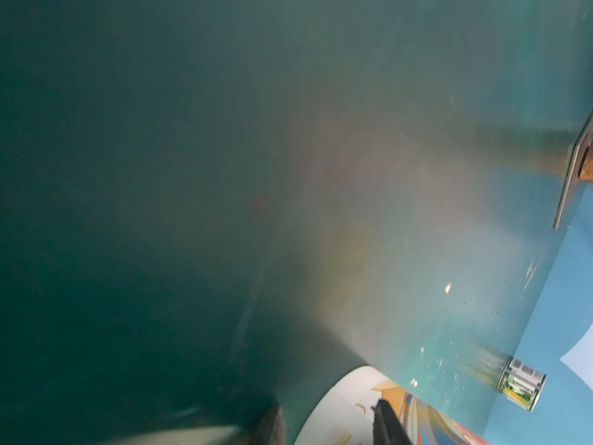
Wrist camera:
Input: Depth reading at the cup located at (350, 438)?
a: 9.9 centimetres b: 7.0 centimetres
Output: a
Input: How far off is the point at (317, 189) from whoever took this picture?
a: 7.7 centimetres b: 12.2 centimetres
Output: a
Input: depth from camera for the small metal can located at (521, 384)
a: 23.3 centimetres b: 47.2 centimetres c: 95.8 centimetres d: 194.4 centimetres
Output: b
